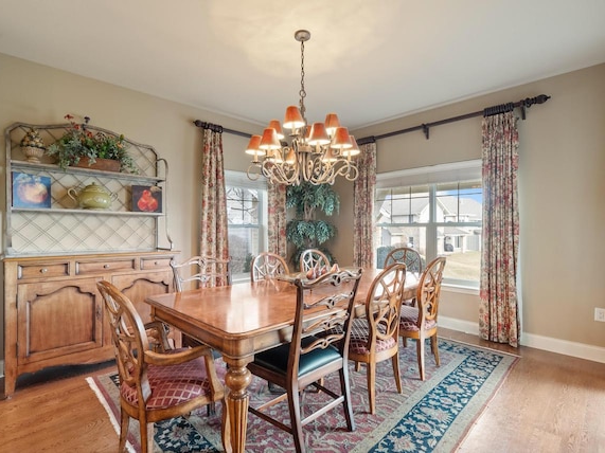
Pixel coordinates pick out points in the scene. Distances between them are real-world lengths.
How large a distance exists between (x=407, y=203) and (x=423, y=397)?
266cm

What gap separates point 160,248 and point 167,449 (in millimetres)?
2218

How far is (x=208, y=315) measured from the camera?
1743mm

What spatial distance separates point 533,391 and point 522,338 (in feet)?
3.58

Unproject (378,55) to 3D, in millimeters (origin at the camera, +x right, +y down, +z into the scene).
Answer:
(659, -1481, 2773)

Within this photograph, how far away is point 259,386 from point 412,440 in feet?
3.79

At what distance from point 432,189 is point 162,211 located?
3.31m

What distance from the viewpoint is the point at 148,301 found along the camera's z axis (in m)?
2.09

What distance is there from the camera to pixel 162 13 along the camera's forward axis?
7.34 ft

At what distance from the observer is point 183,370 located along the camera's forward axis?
172 cm

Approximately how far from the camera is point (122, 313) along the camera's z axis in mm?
1457

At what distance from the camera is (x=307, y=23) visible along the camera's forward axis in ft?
7.70

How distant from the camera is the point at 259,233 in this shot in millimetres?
4791

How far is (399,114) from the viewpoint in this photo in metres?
4.25

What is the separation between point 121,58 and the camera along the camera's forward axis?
282 cm

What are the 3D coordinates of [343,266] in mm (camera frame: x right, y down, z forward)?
(636, 612, 4939)

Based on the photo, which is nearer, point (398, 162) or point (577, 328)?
point (577, 328)

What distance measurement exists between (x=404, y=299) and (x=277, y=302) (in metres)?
1.14

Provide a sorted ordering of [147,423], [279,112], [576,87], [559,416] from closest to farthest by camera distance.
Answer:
[147,423]
[559,416]
[576,87]
[279,112]

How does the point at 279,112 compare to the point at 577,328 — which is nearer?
the point at 577,328

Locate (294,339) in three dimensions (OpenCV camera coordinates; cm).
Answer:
(-4, 58, 164)

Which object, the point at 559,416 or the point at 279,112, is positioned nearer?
the point at 559,416

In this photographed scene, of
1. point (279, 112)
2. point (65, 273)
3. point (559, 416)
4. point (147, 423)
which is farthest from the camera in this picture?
point (279, 112)
